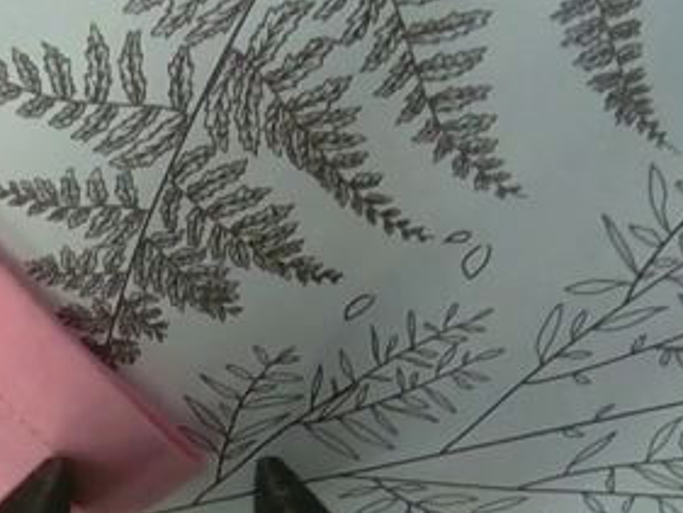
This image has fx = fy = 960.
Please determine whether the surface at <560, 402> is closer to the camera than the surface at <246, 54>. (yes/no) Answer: No
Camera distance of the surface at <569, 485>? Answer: About 150 millimetres
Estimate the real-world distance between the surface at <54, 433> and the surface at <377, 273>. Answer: About 56 millimetres
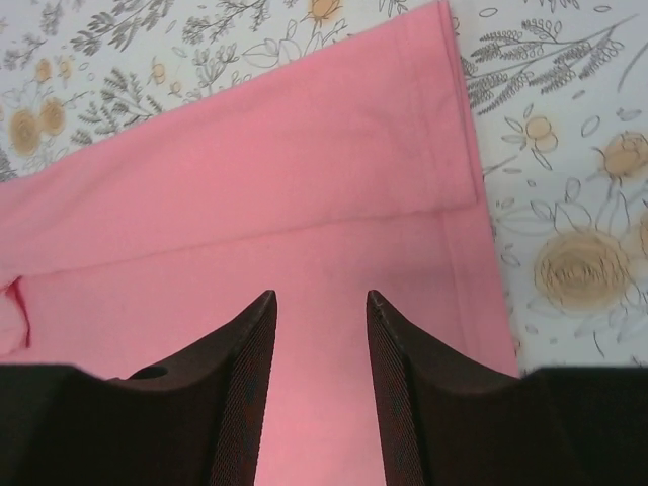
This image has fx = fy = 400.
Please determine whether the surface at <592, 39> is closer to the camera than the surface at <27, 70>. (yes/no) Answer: Yes
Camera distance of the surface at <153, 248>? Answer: About 297 millimetres
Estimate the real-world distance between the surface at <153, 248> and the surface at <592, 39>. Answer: About 291 millimetres
